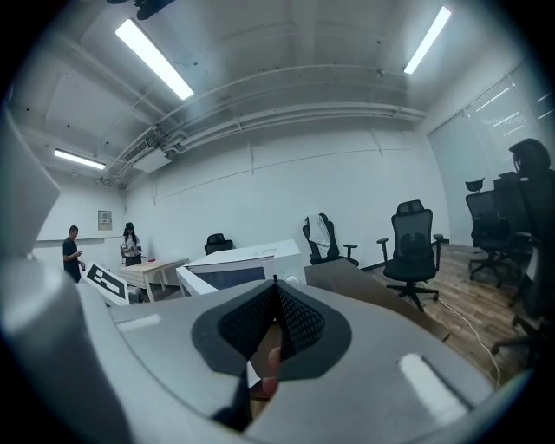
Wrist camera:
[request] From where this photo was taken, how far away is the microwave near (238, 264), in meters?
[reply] 0.389 m
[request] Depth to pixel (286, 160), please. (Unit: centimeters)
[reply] 211.4 cm
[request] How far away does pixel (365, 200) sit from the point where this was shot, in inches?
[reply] 75.6 in
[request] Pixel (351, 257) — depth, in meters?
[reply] 1.923 m
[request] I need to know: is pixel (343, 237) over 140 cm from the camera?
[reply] yes
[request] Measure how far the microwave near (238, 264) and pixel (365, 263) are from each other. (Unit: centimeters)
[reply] 225.0 cm
